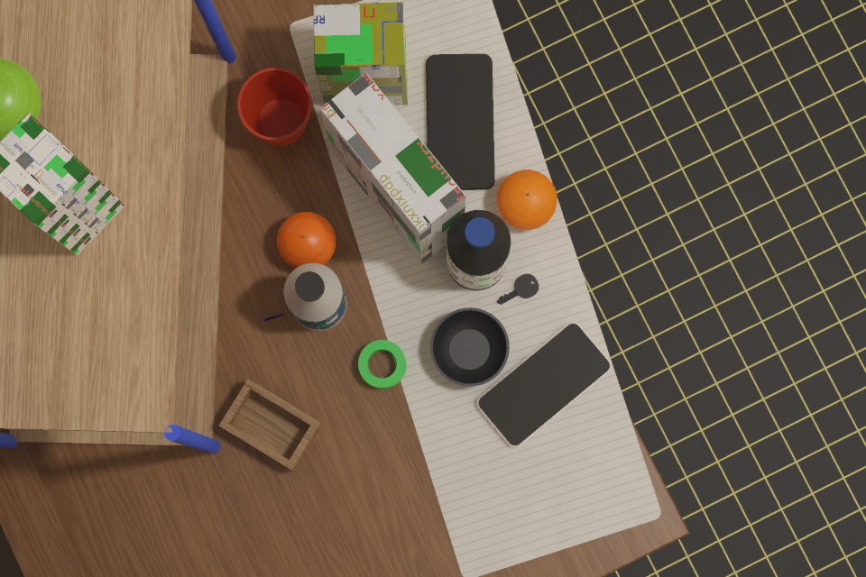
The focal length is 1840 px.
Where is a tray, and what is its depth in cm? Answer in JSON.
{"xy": [271, 425], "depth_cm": 202.3}
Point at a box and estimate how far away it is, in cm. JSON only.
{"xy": [361, 48], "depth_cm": 189.2}
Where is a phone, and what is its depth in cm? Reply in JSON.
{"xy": [543, 384], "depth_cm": 202.1}
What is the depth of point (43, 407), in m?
1.722
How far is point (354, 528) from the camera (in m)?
2.011
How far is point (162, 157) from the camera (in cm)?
175.2
